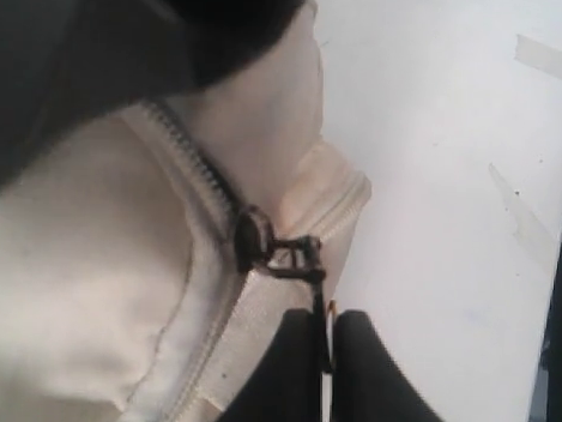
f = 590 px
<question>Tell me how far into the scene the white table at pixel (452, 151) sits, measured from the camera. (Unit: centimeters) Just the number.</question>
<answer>35.7</answer>
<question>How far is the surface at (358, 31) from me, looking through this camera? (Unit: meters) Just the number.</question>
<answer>0.378</answer>
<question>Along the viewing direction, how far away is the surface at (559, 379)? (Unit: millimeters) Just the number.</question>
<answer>322</answer>
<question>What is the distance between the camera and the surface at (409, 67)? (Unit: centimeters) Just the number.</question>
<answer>37.3</answer>
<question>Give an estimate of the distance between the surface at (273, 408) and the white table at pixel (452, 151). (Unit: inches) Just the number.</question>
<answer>11.9</answer>
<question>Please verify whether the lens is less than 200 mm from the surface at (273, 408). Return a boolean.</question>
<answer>True</answer>
